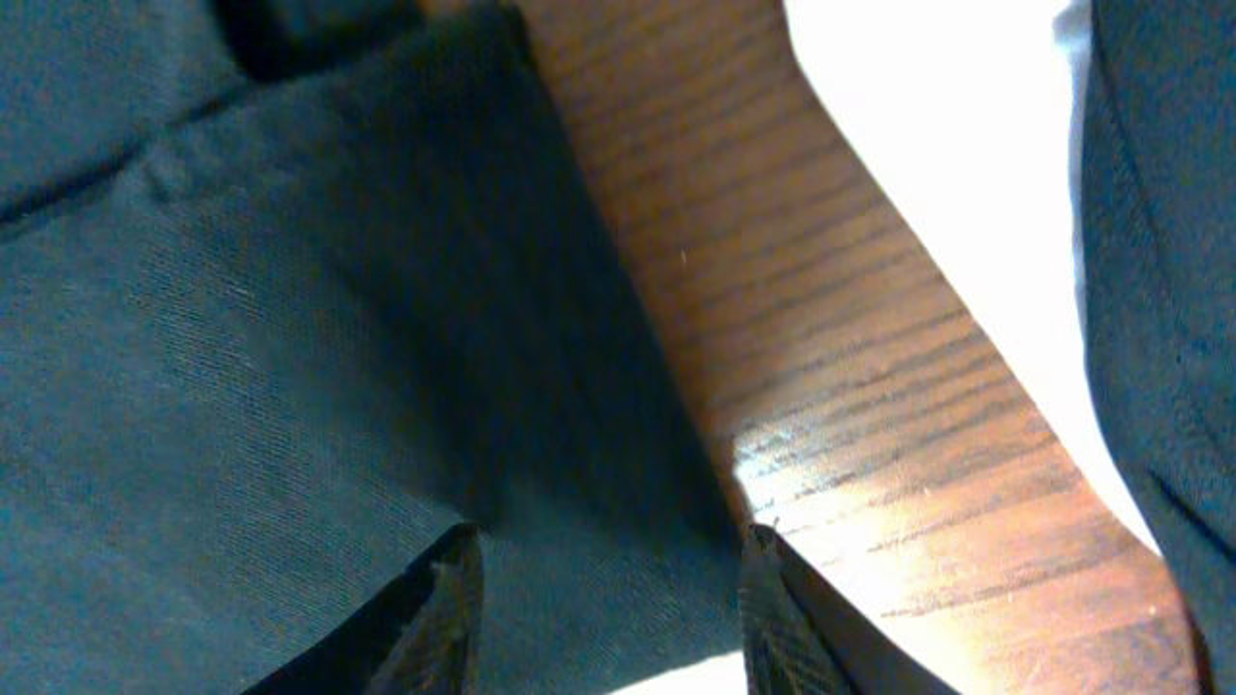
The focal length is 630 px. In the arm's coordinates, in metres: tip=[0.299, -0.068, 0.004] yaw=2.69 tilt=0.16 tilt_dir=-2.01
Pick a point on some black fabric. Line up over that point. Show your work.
Black fabric: pixel (1161, 103)
Spot straight below the gripper: (611, 528)
Error right in the image ~ 0.071 m
Error up in the image ~ 0.068 m
Image right, in the arm's axes = (cos(yaw), sin(yaw)) = (cos(2.69), sin(2.69)) = (-0.900, 0.436)
Image up, in the arm's axes = (-sin(yaw), cos(yaw)) = (-0.436, -0.900)
Move = error right * image right + error up * image up = 0.071 * (-0.900, 0.436) + 0.068 * (-0.436, -0.900) = (-0.094, -0.030) m
Target = tip + move = (0.299, -0.068) + (-0.094, -0.030) = (0.205, -0.098) m
Distance to move = sqrt((-0.094)**2 + (-0.030)**2) = 0.099 m
Lined up before the move (within 0.02 m)? 0.099 >= 0.02, so no
